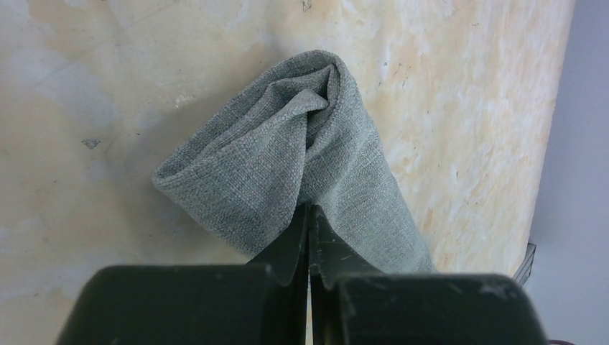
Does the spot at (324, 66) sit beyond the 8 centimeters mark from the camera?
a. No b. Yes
b
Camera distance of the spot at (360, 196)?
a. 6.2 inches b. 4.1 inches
a
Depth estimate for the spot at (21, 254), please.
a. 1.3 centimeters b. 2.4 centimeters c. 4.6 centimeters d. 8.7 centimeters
d
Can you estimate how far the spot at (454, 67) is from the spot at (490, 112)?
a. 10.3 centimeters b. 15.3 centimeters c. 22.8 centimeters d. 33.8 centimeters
a
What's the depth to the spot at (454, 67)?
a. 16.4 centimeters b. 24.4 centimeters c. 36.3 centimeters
b
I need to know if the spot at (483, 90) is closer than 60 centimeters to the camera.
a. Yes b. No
a
